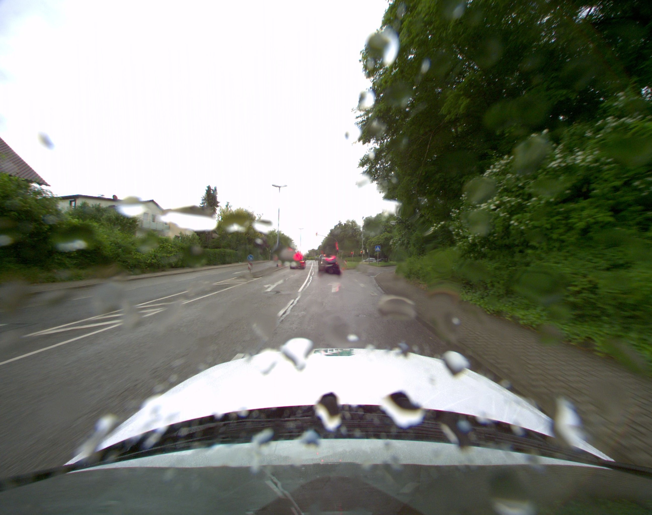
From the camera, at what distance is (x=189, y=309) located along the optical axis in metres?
7.10

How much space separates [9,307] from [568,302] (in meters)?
14.7

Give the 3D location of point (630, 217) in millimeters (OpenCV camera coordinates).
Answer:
(5616, -711, 4558)

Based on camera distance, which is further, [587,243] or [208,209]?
[208,209]

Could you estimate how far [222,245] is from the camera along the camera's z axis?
43.8 metres

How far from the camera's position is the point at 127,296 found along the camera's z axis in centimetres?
956

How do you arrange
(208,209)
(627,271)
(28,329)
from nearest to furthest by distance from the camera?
1. (627,271)
2. (28,329)
3. (208,209)

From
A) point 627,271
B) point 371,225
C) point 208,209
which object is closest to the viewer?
point 627,271

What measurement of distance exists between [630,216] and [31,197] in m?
20.3

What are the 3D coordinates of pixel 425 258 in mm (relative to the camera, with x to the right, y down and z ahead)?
(4760, 112, 12173)

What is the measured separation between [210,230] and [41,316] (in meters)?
43.7

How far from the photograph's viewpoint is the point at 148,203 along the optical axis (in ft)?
119

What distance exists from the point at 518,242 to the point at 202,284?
13.7 metres

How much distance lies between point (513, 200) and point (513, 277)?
1.85 m

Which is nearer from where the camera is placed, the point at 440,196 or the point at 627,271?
the point at 627,271

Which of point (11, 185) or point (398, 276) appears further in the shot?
point (398, 276)

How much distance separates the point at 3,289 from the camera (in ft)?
35.3

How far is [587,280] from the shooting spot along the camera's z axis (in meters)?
3.78

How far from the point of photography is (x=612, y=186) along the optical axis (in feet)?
14.5

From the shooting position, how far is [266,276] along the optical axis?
18.6 m

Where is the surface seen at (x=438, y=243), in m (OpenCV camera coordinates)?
(6.03, -0.69, 13.63)

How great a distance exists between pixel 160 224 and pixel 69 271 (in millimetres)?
27710

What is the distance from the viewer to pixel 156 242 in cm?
2212
